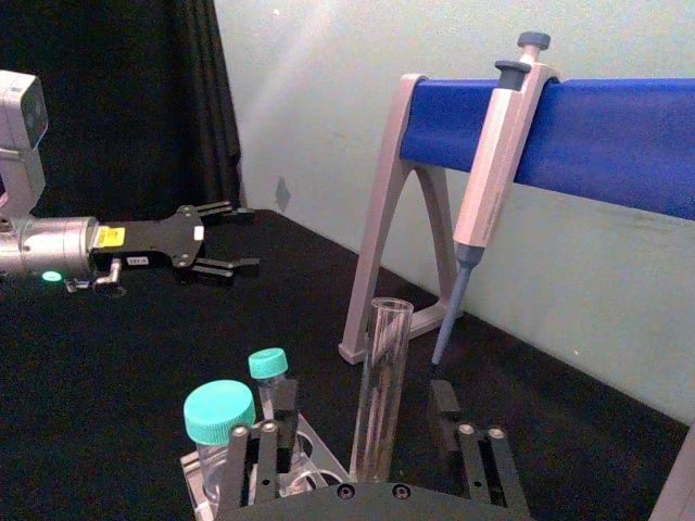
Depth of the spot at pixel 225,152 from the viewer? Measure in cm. The spot at pixel 225,152 sits about 99.7 cm away.
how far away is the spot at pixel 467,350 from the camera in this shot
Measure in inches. Maybe 17.9 in.
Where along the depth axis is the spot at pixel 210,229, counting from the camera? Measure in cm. Somewhere near 83.4 cm.
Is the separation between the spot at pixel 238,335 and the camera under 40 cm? no
